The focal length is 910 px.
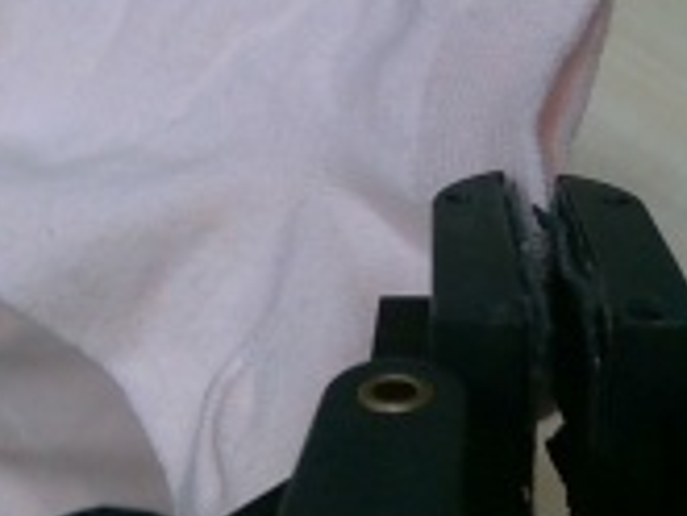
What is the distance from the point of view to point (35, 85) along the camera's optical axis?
0.158 metres

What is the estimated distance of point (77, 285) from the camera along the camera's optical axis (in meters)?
0.123

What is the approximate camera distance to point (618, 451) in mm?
74

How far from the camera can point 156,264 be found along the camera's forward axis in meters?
0.124

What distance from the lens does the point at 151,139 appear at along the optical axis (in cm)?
14.1

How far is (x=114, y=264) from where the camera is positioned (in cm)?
12.4

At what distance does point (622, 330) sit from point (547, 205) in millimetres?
30

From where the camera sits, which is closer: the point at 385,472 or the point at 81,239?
the point at 385,472

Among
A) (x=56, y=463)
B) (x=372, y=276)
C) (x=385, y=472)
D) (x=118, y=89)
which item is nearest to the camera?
(x=385, y=472)

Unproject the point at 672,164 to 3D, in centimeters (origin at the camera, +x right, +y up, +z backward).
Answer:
(7.7, 2.2, -20.3)

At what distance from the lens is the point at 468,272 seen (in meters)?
0.081

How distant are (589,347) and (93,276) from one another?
0.235ft

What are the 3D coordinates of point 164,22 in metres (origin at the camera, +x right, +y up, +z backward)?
(-0.030, 0.040, -0.154)

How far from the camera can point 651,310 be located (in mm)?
73

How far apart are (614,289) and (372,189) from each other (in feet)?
0.163

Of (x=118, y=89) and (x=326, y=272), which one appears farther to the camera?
(x=118, y=89)

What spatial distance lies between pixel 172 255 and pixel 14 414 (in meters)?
0.100

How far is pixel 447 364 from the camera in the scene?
7.5cm

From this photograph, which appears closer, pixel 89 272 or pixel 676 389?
pixel 676 389

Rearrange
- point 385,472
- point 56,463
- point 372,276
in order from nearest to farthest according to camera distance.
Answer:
point 385,472 → point 372,276 → point 56,463

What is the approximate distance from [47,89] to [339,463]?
0.114 meters

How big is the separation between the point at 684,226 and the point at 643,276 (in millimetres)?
130

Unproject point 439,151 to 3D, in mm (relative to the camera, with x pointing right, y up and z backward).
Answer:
(13, 14, -116)
